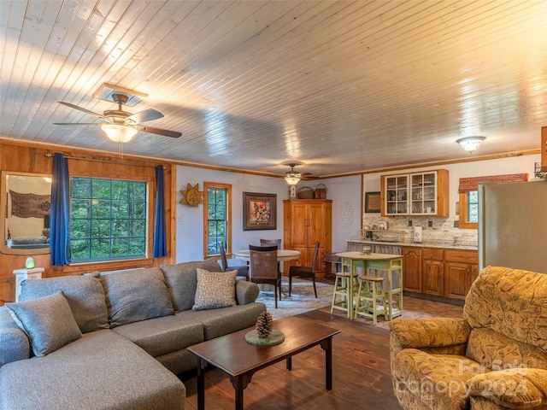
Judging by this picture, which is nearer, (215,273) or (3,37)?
(3,37)

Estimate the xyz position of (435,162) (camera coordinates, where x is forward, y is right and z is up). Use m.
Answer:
(5.97, 3.11, 0.81)

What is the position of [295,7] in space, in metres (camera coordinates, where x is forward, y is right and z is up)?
(1.60, 0.11, 1.02)

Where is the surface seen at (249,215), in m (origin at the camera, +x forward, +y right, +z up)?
(7.25, -0.55, -0.25)

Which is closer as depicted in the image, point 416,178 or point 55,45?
point 55,45

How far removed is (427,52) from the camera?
2055mm

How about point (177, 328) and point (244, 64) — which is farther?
point (177, 328)

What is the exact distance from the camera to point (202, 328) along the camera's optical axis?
2879 mm

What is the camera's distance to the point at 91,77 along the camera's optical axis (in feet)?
8.03

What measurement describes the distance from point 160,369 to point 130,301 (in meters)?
1.17

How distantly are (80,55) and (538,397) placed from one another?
3.23m

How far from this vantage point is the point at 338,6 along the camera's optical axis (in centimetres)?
160

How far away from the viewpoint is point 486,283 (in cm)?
218

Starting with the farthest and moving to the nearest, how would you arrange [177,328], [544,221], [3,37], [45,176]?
[45,176], [177,328], [544,221], [3,37]

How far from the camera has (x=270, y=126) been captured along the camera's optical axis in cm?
374

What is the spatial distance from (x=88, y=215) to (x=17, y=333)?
3311 mm

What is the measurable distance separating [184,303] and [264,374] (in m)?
1.12

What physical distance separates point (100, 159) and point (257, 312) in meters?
3.68

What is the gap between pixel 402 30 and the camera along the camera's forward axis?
5.92ft

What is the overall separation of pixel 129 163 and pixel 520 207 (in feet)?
17.5

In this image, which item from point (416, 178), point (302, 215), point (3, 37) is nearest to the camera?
point (3, 37)

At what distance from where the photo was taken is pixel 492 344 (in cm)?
200

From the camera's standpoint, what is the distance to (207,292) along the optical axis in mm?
3359
